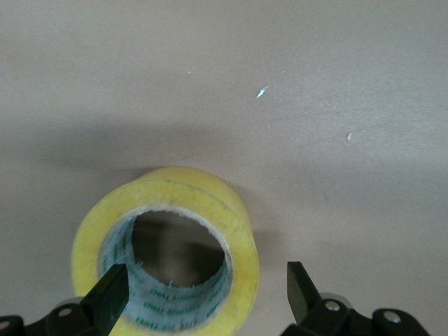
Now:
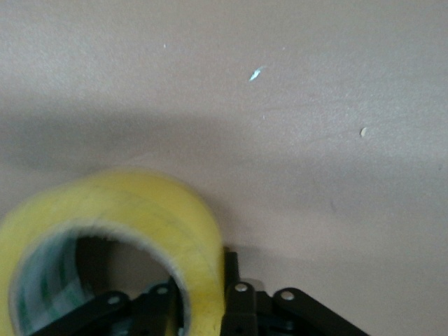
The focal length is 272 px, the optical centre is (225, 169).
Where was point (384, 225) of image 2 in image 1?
[369, 212]
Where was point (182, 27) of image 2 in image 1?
[203, 57]
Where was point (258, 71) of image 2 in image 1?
[263, 90]
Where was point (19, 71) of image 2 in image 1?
[77, 94]
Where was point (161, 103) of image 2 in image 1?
[187, 116]
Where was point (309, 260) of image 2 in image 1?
[307, 242]
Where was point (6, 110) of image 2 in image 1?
[67, 124]
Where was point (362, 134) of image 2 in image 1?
[348, 138]
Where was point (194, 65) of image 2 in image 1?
[213, 86]
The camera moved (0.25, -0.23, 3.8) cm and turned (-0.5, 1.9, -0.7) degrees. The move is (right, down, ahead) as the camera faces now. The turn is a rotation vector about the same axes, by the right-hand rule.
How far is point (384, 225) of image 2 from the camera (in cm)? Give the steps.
Same point in image 1: (369, 212)
Lens distortion: small
Corrected for the turn = (369, 212) rotated by (0.5, -1.9, 0.7) degrees = (357, 211)
Shift in x = 357 − 384 = -27 px
Pixels from centre = 357 − 225 = 132 px
Depth = (focal length × move right − pixels from centre × move ahead) / shift = (272 × 0.25 − 132 × 3.8) / (-27) = (68 − 501.6) / (-27) = -433.6 / (-27) = 16.1 cm
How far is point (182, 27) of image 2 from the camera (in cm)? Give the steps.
Same point in image 1: (203, 57)
Lens distortion: small
Corrected for the turn = (203, 57) rotated by (0.5, -1.9, 0.7) degrees = (195, 54)
Shift in y = 54 − 27 = 27 px
Pixels from centre = 54 − 169 = -115 px
Depth = (focal length × move down − pixels from centre × move ahead) / shift = (272 × (-0.23) − (-115) × 3.8) / 27 = (-62.56 − (-437)) / 27 = 374.44 / 27 = 13.9 cm
